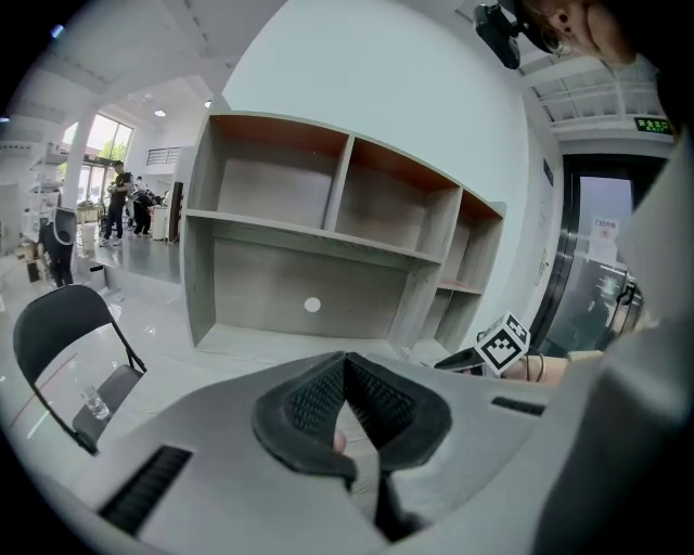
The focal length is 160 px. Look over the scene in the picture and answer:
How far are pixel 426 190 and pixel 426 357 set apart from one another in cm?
57.5

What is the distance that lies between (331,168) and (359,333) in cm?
53.6

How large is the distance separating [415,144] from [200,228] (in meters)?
0.647

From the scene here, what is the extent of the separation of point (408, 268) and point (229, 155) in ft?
2.035

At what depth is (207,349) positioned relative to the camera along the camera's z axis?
1.100 ft

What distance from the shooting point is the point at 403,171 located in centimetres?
37.8

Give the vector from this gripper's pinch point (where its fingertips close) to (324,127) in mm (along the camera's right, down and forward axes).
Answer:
(-48, -342, 144)

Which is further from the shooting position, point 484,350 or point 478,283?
point 478,283

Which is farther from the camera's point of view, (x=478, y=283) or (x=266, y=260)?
(x=478, y=283)

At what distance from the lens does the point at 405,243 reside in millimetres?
505

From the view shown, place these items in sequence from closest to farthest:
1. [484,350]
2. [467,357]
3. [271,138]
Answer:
[484,350] < [467,357] < [271,138]

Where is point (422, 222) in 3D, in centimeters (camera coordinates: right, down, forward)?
(25.3, -17.2, 49.5)

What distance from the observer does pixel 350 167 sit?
403 mm

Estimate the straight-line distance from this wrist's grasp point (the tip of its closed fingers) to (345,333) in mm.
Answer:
472

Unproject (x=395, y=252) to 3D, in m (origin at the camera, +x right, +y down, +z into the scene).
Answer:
(0.113, -0.052, 0.358)

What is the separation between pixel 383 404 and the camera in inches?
2.61

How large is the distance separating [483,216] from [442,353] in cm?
54.9

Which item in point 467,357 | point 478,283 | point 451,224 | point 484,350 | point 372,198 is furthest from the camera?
point 478,283

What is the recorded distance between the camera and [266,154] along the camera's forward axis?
1.129 feet

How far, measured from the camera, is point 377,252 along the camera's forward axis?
475mm

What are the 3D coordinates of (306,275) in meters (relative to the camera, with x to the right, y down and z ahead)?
(-0.113, 0.002, 0.470)

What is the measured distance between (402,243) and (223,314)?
2.019 feet

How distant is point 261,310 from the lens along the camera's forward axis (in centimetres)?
46.8

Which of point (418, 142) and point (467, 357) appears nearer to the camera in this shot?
point (467, 357)

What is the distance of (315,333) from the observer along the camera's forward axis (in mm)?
532

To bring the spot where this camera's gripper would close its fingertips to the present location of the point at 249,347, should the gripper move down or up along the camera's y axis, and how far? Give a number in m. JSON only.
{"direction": "down", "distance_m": 0.150}

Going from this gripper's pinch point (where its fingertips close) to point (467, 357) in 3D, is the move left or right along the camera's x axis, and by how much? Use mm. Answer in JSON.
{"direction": "right", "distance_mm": 243}
